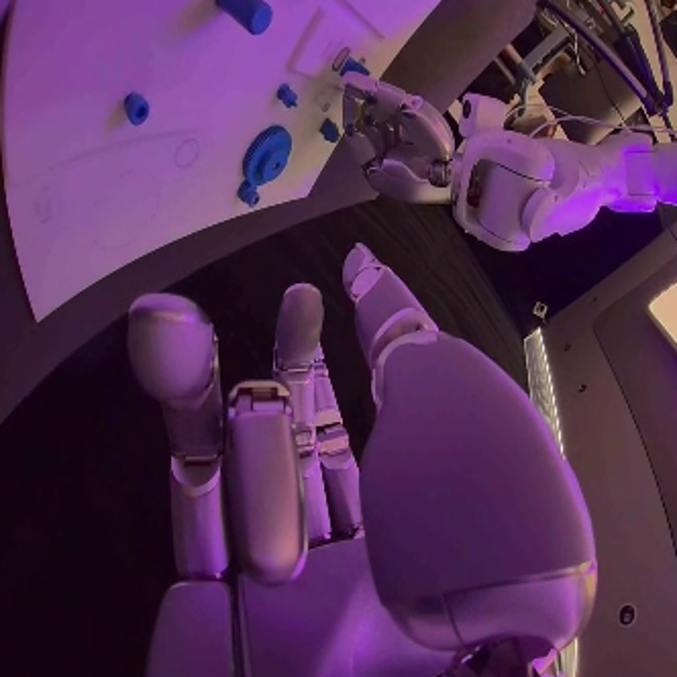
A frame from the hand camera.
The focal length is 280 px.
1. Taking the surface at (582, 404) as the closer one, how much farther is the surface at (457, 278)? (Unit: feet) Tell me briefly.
by 2.0 feet
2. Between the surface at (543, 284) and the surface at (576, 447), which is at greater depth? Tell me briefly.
It's the surface at (543, 284).
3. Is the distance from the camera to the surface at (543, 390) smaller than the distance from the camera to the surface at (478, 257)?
Yes.
